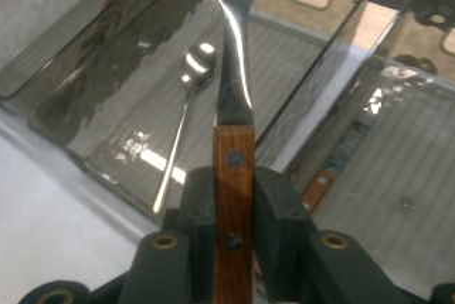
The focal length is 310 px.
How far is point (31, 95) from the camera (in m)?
0.248
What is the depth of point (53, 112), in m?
0.237
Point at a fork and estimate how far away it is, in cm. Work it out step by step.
Position in the image: (231, 185)
Edges: (213, 170), (254, 170)
Size in the image = 254 − 213 = 41 px
Real size ≈ 1.2 cm
Distance from the camera = focal length × real size / size in the image = 310 × 1.2 / 41 = 9.1 cm
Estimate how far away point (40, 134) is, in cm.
21.6
